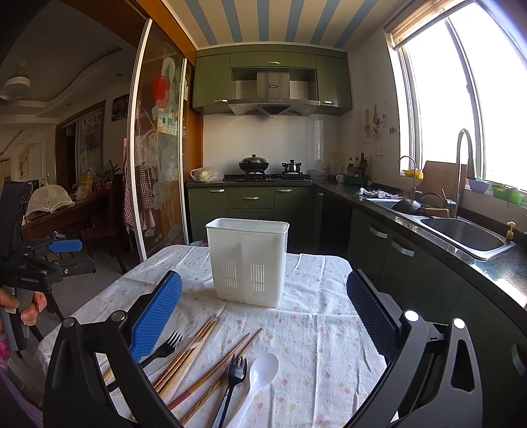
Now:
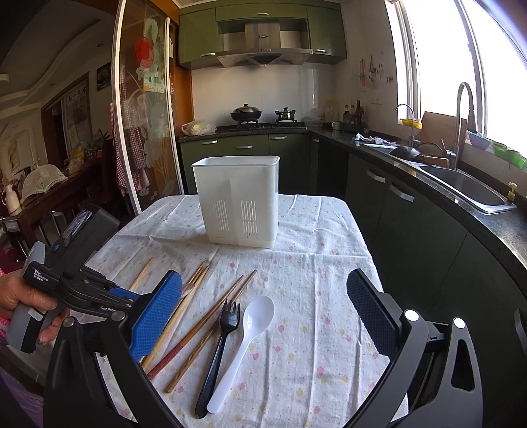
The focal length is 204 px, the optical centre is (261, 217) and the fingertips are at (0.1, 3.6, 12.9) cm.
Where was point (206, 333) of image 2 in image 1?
[213, 383]
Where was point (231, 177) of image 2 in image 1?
[243, 241]
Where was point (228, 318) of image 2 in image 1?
[235, 371]
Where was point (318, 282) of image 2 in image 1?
[320, 340]
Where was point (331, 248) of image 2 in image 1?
[333, 308]
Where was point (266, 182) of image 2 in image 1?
[276, 249]
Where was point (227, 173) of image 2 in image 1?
[239, 237]
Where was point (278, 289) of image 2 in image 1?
[282, 346]
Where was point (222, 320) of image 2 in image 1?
[229, 373]
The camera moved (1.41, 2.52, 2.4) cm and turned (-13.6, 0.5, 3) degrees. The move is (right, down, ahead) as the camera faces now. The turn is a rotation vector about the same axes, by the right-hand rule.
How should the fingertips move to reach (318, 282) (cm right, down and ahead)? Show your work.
Match in image 1: (320, 340)
Lens distortion: too large to triangulate
Depth ≈ 29.2 cm
Right of the camera ≈ 8.7 cm
Down from the camera ≈ 9.9 cm
Offset = (right, down, depth) - fingertips = (8.7, 9.9, 29.2) - (0.1, 3.6, 12.9) = (8.6, 6.3, 16.3) cm
If I closed now, would that point be between the fingertips? no
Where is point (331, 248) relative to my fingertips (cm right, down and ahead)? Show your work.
Match in image 1: (333, 308)
Lens distortion: too large to triangulate
Depth ≈ 36.1 cm
Right of the camera ≈ 13.0 cm
Down from the camera ≈ 5.8 cm
Offset = (right, down, depth) - fingertips = (13.0, 5.8, 36.1) - (0.1, 3.6, 12.9) = (12.9, 2.2, 23.2) cm
If I closed now, would that point be between the fingertips? no
